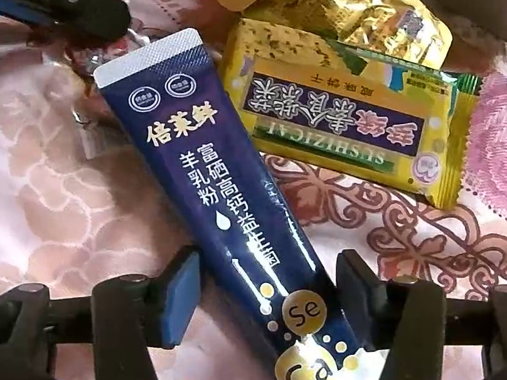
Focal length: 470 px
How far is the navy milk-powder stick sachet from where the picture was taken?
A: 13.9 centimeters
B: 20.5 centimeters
A: 13.9 centimeters
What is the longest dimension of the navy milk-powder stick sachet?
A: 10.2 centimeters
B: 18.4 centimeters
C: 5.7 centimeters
A: 10.2 centimeters
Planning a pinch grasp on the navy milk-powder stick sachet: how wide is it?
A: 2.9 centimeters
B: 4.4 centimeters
A: 2.9 centimeters
